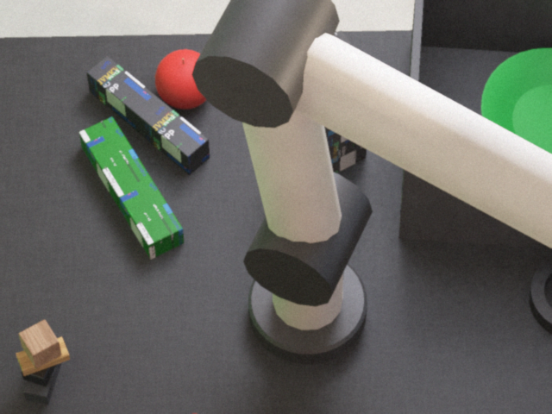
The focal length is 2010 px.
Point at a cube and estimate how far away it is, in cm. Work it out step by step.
Location: (40, 344)
Edges: (31, 327), (49, 360)
Span in the image = √((49 - 31)² + (360 - 327)²) = 38 px
True span ≈ 4.4 cm
Depth = focal length × true span / span in the image = 2010 × 4.4 / 38 = 232.7 cm
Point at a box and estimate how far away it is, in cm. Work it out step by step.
Location: (148, 116)
Edges: (92, 68), (204, 161)
Span in the image = √((204 - 92)² + (161 - 68)²) = 146 px
True span ≈ 19.0 cm
Depth = focal length × true span / span in the image = 2010 × 19.0 / 146 = 261.6 cm
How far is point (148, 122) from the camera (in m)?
2.51
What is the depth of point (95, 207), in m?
2.50
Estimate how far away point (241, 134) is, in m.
2.55
